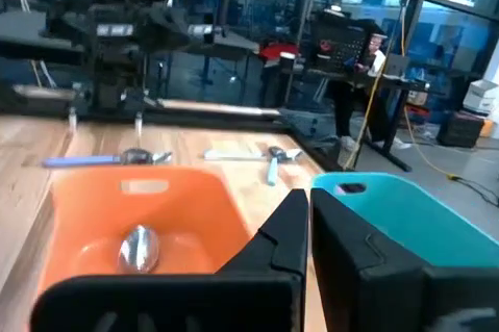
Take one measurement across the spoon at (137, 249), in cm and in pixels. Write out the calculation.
True span ≈ 3.3 cm
Opposite edges: (120, 249), (158, 249)
Span in pixels = 158 - 120 = 38 px
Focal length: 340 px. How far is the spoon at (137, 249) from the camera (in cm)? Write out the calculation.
Depth = focal length * true span / span in pixels = 340 * 3.3 / 38 = 29.5 cm
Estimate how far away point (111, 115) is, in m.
0.615
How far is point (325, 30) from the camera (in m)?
2.264
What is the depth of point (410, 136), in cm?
401.5
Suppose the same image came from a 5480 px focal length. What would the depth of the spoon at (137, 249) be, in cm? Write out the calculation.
Depth = focal length * true span / span in pixels = 5480 * 3.3 / 38 = 475.9 cm
